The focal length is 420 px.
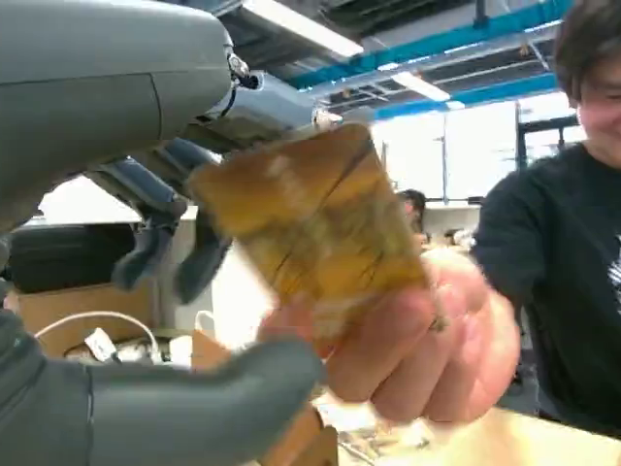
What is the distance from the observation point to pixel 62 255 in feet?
2.345

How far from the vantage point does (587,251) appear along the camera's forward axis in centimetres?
54.0

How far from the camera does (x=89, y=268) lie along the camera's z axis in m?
0.745

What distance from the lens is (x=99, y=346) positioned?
0.408 m

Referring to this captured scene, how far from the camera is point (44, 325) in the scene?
0.692m

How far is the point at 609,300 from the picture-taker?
52.5cm

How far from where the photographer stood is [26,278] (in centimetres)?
68.0

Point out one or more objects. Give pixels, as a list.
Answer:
- gold card [314, 223]

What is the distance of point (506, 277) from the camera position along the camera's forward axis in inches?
21.92
